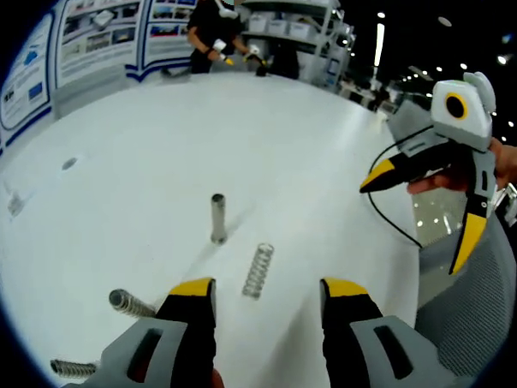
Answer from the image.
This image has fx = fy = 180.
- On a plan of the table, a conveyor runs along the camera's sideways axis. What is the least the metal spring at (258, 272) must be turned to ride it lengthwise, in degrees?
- About 73°
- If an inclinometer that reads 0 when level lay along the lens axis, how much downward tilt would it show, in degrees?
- About 43°
